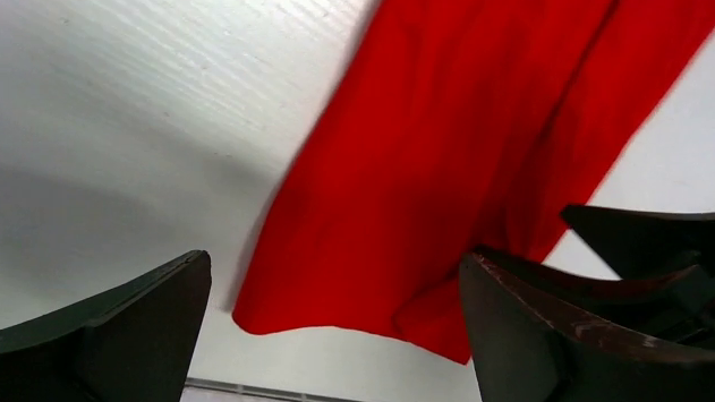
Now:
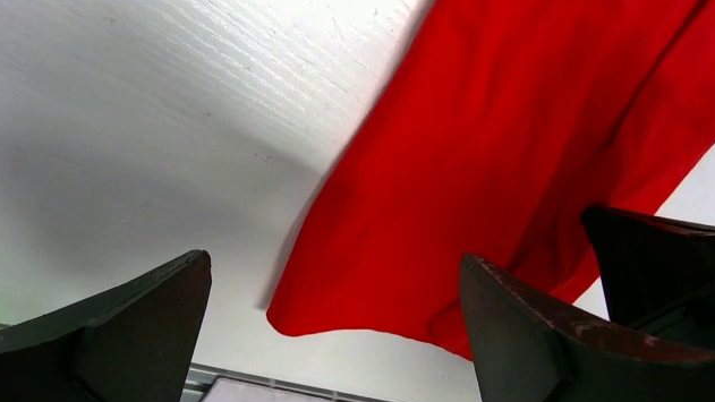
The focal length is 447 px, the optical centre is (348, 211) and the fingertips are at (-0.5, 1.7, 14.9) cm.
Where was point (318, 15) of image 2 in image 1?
[272, 16]
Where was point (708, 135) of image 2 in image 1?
[629, 129]
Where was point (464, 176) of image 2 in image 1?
[416, 170]
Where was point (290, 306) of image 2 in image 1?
[256, 305]
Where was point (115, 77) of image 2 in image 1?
[71, 78]
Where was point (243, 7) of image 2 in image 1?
[197, 8]
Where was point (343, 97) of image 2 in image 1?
[299, 96]
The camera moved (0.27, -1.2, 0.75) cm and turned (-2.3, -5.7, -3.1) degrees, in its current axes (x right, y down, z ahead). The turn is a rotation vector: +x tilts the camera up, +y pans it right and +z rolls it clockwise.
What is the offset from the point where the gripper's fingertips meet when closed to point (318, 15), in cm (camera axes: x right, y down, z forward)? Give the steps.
Match in image 1: (272, 16)
Lens distortion: small
Without the rotation = (272, 16) rotated by (2.3, 5.7, 3.1) degrees = (327, -6)
Disparity in y = -6 - 15 = -21 px
Pixels from centre = -6 - 211 = -217 px
Depth = (focal length * move down - pixels from centre * move ahead) / disparity = (447 * (-1.2) - (-217) * 0.75) / (-21) = (-536.4 - (-162.75)) / (-21) = -373.65 / (-21) = 17.8 cm
Right of the camera = (x - centre x) * depth / focal length = (318 - 348) * 17.8 / 447 = -1.2 cm
Down from the camera = (y - centre y) * depth / focal length = (15 - 211) * 17.8 / 447 = -7.8 cm
Offset = (right, down, depth) - fingertips = (-1.2, -7.8, 17.8) - (-0.5, 1.7, 14.9) = (-0.7, -9.5, 2.9) cm
Would the fingertips close on that exact spot? no
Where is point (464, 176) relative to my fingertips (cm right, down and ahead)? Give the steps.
Match in image 1: (416, 170)
Lens distortion: small
Without the rotation = (416, 170) rotated by (2.3, 5.7, 3.1) degrees = (465, 156)
Disparity in y = 156 - 176 = -20 px
Pixels from centre = 156 - 211 = -55 px
Depth = (focal length * move down - pixels from centre * move ahead) / disparity = (447 * (-1.2) - (-55) * 0.75) / (-20) = (-536.4 - (-41.25)) / (-20) = -495.15 / (-20) = 24.8 cm
Right of the camera = (x - centre x) * depth / focal length = (464 - 348) * 24.8 / 447 = 6.4 cm
Down from the camera = (y - centre y) * depth / focal length = (176 - 211) * 24.8 / 447 = -1.9 cm
Offset = (right, down, depth) - fingertips = (6.4, -1.9, 24.8) - (-0.5, 1.7, 14.9) = (6.9, -3.6, 9.9) cm
Would the fingertips close on that exact spot? no
